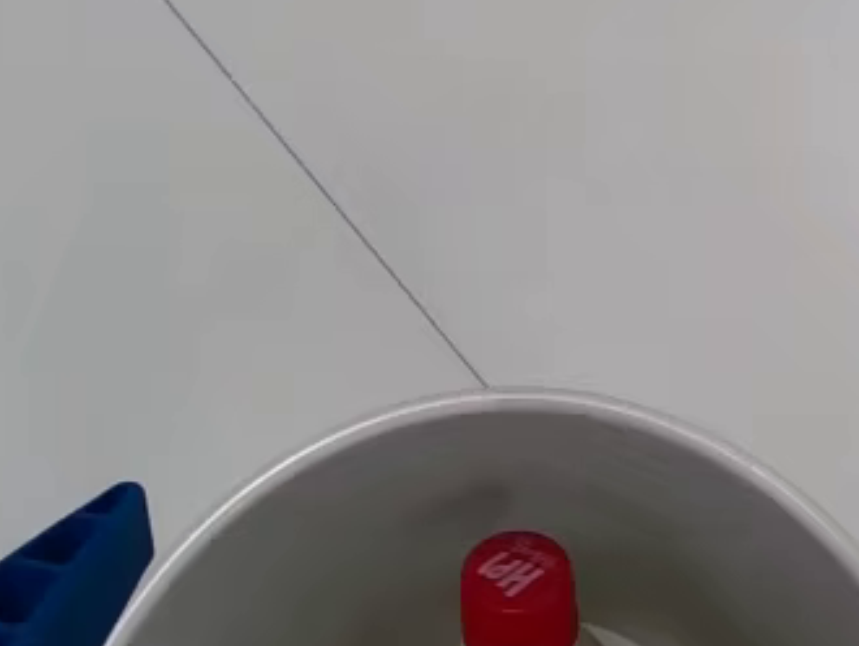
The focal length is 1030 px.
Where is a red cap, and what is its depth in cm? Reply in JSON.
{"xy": [516, 603], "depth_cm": 25.5}
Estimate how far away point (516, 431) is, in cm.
26.6
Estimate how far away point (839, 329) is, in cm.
49.9
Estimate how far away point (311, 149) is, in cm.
56.4
